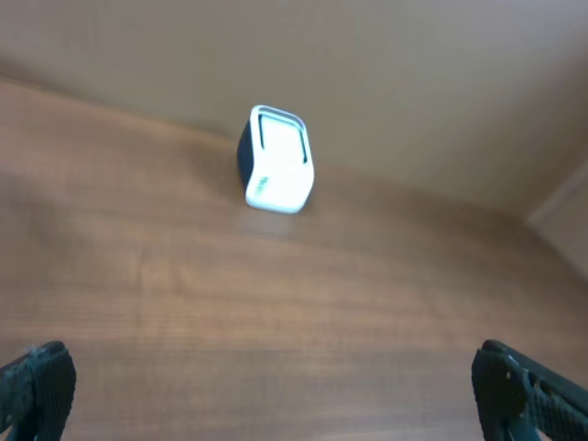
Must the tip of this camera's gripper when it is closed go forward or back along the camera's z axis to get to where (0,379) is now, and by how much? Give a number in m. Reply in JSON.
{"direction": "back", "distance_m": 0.025}

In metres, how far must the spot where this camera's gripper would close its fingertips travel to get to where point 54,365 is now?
0.049

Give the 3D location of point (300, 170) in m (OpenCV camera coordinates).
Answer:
(0.008, -0.065, 0.523)

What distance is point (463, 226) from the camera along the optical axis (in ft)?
2.654

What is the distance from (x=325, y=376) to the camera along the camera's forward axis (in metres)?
0.365

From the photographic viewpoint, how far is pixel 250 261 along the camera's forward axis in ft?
1.444

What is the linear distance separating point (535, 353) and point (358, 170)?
0.414 m

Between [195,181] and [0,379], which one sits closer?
[0,379]

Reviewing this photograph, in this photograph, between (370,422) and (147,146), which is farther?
(147,146)

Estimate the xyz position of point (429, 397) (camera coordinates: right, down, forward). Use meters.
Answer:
(0.136, 0.178, 0.403)

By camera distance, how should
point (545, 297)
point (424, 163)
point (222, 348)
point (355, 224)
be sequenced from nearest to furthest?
point (222, 348) → point (355, 224) → point (545, 297) → point (424, 163)

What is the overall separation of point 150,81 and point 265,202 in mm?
244

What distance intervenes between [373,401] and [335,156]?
0.469m

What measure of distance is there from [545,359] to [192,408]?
1.655ft

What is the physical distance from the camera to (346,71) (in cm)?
62.9

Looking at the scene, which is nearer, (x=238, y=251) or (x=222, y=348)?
(x=222, y=348)

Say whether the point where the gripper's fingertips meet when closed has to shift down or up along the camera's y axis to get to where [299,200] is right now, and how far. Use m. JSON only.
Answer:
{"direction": "up", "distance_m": 0.061}

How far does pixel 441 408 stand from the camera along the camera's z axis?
1.310ft

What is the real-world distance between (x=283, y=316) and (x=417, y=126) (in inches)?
19.58

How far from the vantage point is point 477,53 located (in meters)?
0.667

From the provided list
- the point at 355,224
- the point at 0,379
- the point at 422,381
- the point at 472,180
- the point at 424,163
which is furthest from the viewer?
the point at 472,180

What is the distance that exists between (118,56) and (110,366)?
1.377 ft

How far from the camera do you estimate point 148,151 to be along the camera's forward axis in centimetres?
51.7

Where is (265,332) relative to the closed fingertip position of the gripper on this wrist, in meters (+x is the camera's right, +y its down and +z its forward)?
(-0.023, 0.071, 0.278)

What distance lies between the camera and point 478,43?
0.655 m

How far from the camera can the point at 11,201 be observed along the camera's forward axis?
0.355 metres

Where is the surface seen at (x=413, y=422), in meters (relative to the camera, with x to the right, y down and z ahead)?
(0.111, 0.187, 0.371)
